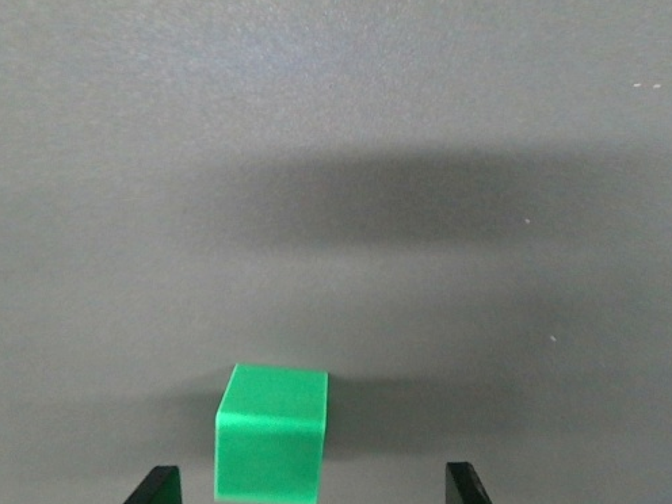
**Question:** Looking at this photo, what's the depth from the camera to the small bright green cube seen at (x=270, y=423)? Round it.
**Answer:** The small bright green cube seen at (x=270, y=423) sits about 17 cm away.

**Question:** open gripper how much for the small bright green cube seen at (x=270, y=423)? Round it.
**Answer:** Around 3 cm, I'd say.

